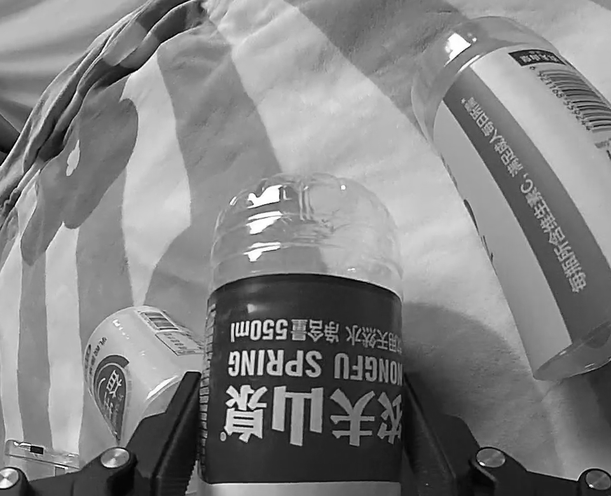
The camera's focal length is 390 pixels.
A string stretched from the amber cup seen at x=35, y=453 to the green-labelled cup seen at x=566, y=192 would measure 28.8 cm.
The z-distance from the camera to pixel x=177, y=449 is 8.0 cm.
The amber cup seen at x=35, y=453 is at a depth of 17.8 cm.
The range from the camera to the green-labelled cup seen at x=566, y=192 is 7.1 cm.
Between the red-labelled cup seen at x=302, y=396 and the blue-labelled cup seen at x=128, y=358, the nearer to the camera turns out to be the red-labelled cup.
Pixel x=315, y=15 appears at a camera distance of 24.4 cm.
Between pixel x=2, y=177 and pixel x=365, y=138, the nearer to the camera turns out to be pixel x=365, y=138.
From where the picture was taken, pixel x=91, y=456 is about 20.6 cm away.
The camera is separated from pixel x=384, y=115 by 18.7 cm.
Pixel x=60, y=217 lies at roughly 36.7 cm from the camera.
